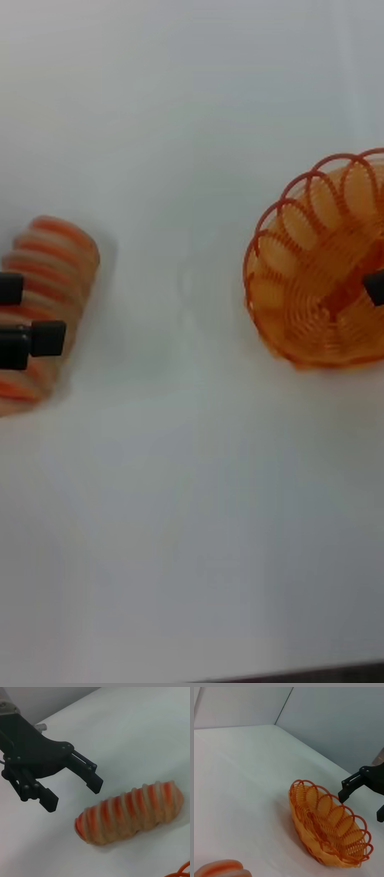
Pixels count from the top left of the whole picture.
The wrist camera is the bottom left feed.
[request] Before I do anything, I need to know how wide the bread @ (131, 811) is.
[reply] 5.3 cm
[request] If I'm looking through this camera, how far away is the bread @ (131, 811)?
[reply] 38.1 cm
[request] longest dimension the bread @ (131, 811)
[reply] 14.3 cm
